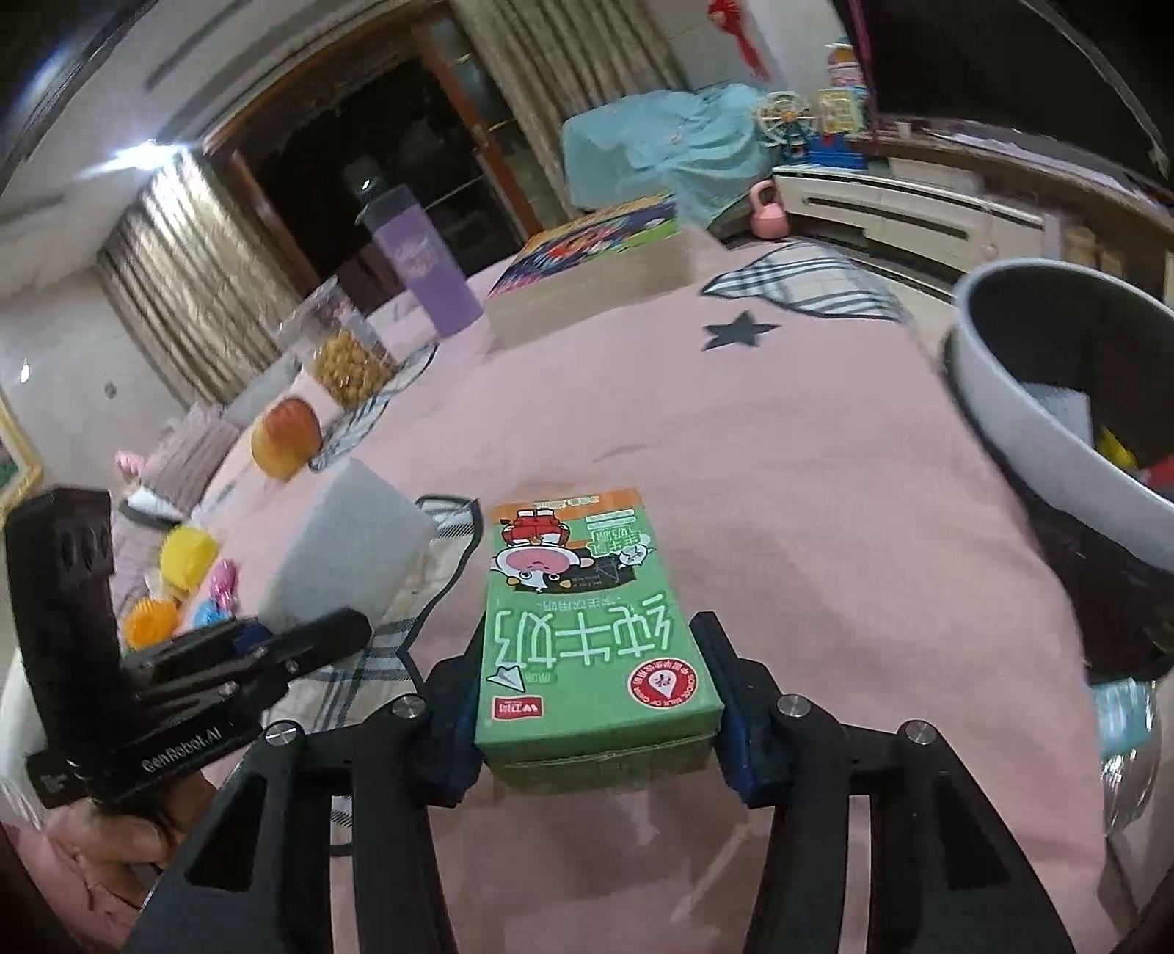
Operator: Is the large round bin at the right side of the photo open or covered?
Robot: The bin is open at the top.
Operator: Width across the green milk carton seen at column 588, row 632, please. No need to be exact.
Robot: 5 centimetres wide.
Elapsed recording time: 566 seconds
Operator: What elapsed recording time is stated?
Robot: The stated elapsed recording time is 566 seconds.
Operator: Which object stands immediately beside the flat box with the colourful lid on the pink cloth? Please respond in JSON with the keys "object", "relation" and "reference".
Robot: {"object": "purple bottle", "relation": "next to", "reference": "flat box with colourful lid"}
Operator: From this vantage point, how far off is the green milk carton seen at column 588, row 632? No need to be exact.
Robot: Somewhere near 9 centimetres.
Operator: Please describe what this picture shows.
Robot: The picture shows a black gripper holding a green carton above a pink cloth, with a second gripper holding a pale block at the left and various household items in the room beyond.
